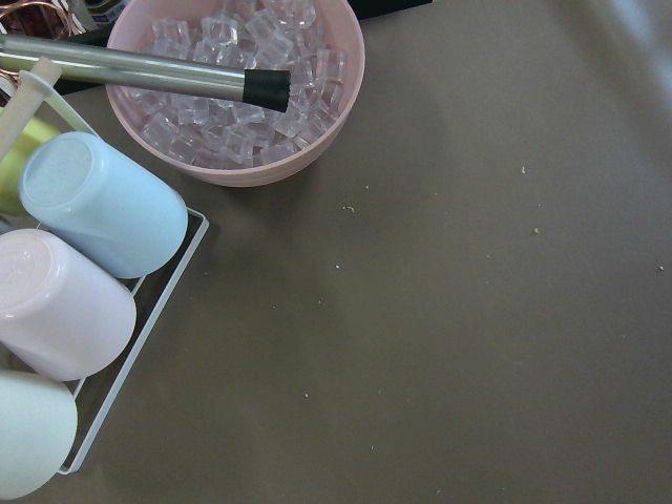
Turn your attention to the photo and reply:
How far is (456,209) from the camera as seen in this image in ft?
1.472

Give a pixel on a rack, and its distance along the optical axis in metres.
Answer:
(128, 359), 0.399 metres

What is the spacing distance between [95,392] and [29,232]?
0.179 metres

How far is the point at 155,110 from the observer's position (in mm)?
405

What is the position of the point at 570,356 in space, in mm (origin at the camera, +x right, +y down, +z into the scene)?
(197, 86, 412)

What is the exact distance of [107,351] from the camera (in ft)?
1.035

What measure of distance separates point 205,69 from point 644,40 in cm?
44.5

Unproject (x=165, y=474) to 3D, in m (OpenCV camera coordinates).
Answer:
(-0.135, 0.173, 0.385)

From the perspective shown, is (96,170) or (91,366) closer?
(96,170)

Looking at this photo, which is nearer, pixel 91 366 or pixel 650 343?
pixel 91 366

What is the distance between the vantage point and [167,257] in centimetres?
34.1

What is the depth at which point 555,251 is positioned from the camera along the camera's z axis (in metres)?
0.437

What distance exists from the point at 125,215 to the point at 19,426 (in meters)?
0.133

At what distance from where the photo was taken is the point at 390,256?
43.6 centimetres

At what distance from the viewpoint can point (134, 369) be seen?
1.338 feet

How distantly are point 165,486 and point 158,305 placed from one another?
14.4 cm

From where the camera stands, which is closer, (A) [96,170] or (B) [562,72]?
(A) [96,170]

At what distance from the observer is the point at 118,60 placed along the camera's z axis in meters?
0.351
